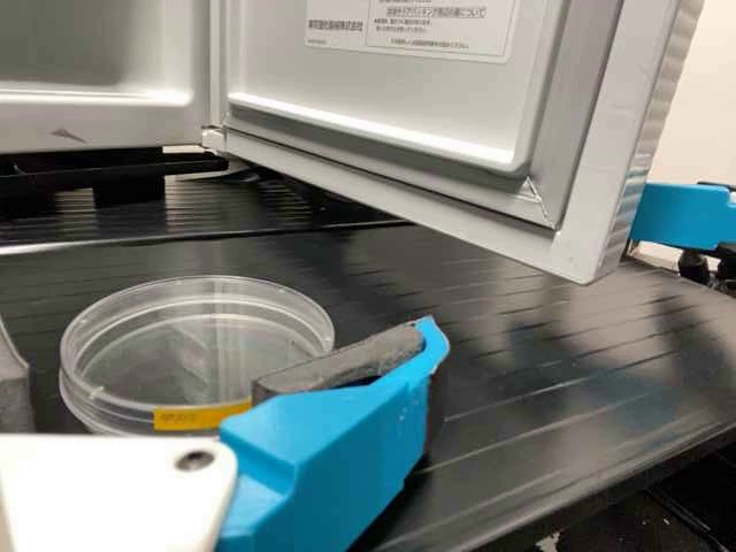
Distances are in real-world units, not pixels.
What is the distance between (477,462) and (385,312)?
4.53 inches

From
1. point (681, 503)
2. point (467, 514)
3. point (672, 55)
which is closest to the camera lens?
point (467, 514)

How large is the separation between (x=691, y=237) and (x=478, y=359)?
0.491 feet

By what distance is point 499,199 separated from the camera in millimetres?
258

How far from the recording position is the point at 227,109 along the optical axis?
0.444 m

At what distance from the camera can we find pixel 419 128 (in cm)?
28.8

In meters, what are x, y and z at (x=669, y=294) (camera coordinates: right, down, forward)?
(0.210, 0.015, 0.356)

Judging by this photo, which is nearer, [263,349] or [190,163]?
[263,349]

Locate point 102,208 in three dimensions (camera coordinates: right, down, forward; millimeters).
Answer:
(-205, -50, 410)

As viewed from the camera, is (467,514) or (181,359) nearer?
(467,514)

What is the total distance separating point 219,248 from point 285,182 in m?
0.196

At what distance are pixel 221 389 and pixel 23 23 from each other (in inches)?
22.38

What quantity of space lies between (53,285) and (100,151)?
0.620ft

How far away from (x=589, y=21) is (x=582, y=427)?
6.47 inches

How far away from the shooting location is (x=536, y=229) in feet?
0.816

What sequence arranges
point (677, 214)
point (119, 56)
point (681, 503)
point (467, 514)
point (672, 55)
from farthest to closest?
point (119, 56) > point (681, 503) > point (677, 214) > point (672, 55) > point (467, 514)

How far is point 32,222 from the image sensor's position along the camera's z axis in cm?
36.2

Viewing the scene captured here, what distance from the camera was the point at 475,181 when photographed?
0.266 metres

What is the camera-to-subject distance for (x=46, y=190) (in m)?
0.383

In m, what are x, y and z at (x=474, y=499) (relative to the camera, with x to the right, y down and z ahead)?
(0.036, 0.073, 0.166)

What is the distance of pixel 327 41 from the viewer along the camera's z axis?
0.331 meters

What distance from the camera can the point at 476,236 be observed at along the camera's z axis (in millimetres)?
276

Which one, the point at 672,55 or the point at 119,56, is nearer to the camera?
the point at 672,55
